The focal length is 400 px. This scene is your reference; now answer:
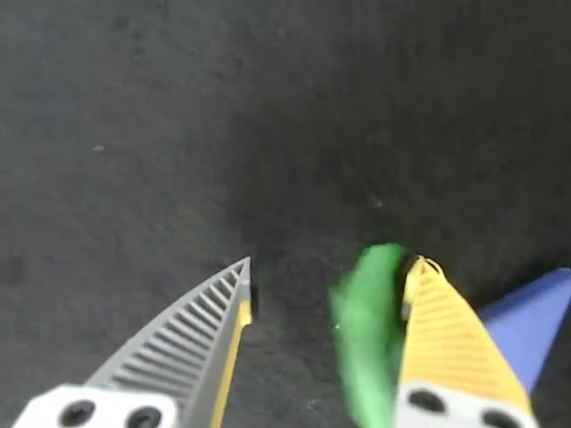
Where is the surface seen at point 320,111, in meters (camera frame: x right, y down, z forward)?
(0.012, -0.026, 0.107)

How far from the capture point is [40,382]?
14.6 centimetres

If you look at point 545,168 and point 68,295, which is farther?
point 68,295

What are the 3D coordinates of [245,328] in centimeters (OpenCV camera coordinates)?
(-1.0, 3.8, 13.0)

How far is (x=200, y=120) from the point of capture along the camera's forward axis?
0.11 m

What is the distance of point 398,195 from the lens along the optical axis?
0.12 meters

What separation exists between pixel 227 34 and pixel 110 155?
0.05m

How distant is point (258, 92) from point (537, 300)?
0.10 meters

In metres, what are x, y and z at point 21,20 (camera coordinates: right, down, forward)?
(-0.068, -0.050, 0.108)

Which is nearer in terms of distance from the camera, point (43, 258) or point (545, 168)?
point (545, 168)

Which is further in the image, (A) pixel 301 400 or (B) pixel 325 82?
(A) pixel 301 400

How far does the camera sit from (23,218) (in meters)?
0.13

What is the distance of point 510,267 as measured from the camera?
0.12m

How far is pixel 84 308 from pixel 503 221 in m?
0.13

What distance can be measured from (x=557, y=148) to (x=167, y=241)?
11.2cm

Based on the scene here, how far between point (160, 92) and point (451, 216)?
0.09 meters

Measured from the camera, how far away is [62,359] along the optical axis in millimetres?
142

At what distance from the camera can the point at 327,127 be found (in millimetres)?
108

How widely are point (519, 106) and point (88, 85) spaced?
115 mm

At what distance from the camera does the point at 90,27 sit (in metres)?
0.11

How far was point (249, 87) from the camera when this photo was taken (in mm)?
107
